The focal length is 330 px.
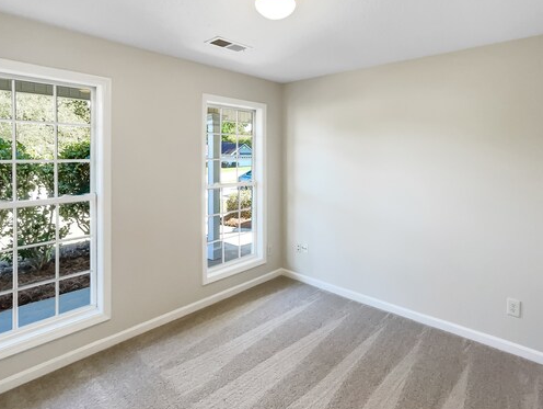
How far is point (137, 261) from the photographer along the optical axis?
3080 mm

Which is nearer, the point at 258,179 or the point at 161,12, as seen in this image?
the point at 161,12

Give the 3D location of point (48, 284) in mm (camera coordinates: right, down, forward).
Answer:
(-1745, 638, 2757)

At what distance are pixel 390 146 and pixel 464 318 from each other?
1760 mm

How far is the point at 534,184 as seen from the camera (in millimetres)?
2372

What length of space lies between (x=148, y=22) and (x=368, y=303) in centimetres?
322

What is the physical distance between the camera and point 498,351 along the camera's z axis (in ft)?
8.34

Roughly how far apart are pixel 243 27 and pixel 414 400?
286cm

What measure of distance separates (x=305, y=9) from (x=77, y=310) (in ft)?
9.44

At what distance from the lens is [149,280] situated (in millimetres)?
3169

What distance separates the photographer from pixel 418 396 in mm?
2080

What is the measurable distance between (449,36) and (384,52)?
22.1 inches

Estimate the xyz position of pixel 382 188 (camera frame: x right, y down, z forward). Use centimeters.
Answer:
(116, -17, 335)

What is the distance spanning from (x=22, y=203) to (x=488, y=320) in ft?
12.4

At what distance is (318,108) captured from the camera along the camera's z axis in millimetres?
3916

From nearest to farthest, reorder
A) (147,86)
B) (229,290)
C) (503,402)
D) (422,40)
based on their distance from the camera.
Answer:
(503,402), (422,40), (147,86), (229,290)

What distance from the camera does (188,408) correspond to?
2.10m

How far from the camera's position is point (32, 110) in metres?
2.61

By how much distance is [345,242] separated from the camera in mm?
3721

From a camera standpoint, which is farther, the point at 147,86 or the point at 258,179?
the point at 258,179

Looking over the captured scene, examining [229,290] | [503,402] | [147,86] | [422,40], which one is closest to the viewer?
[503,402]

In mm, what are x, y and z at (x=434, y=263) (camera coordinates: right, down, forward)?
(1543, 561, 2977)

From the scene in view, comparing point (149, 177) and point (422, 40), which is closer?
point (422, 40)
